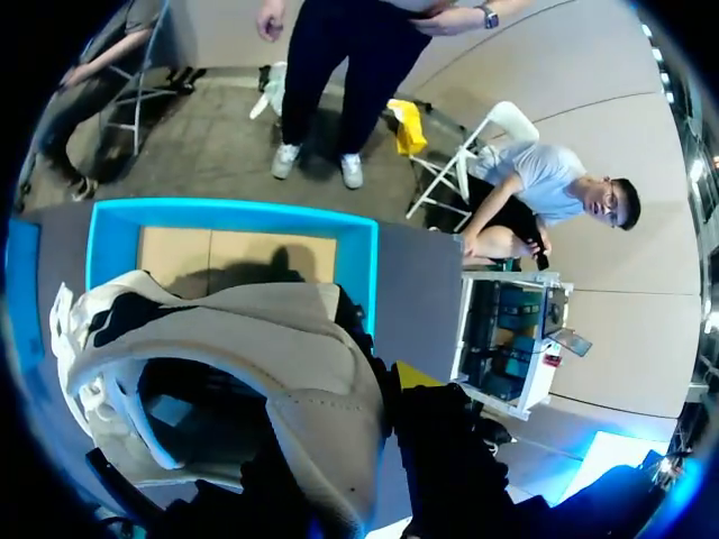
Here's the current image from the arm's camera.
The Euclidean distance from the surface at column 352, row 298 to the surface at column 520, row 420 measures 179.1 cm.
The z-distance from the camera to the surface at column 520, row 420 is 126.5 cm.
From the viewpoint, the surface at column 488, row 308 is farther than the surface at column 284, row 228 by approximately 102.0 cm.
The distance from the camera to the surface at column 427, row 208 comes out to 148.4 cm.
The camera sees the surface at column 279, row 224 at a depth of 28.6 cm.
